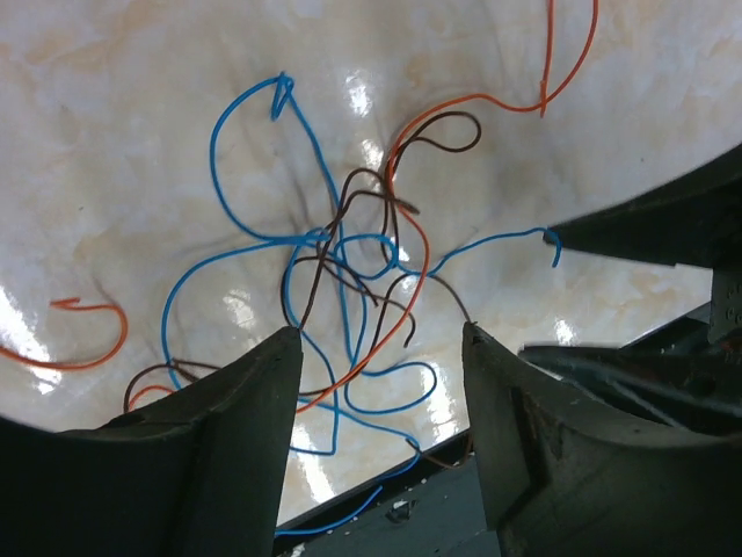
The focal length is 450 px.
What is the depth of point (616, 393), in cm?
19.4
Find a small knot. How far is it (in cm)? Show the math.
Location: (284, 86)
Edge pixels: (274, 121), (287, 75)
Span in pixels = sqrt((287 - 274)**2 + (121 - 75)**2) = 48 px
Real span ~ 1.9 cm
Depth = focal length * real span / span in pixels = 450 * 1.9 / 48 = 17.8 cm
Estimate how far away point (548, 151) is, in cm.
24.4
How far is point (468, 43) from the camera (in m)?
0.21
